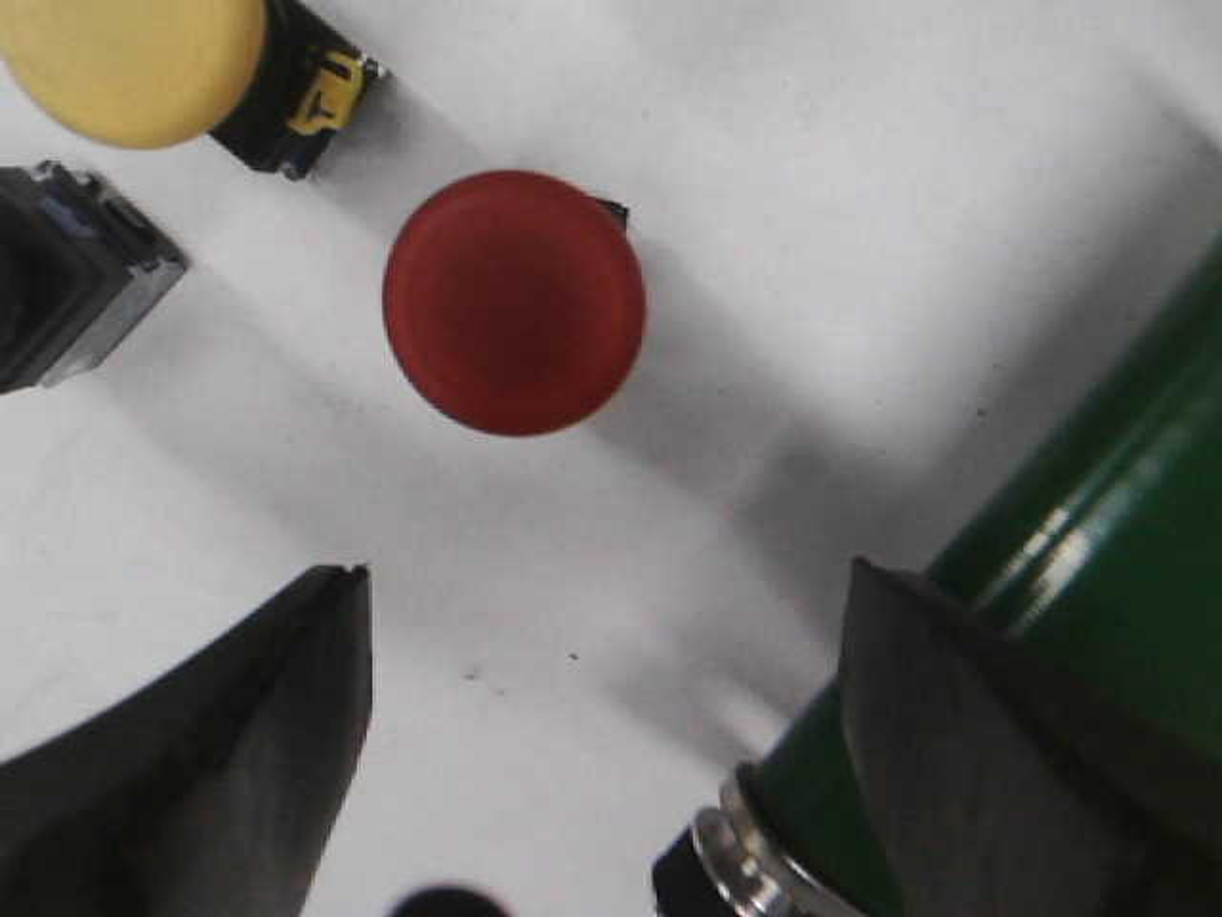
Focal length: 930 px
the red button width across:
4cm
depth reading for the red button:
13cm
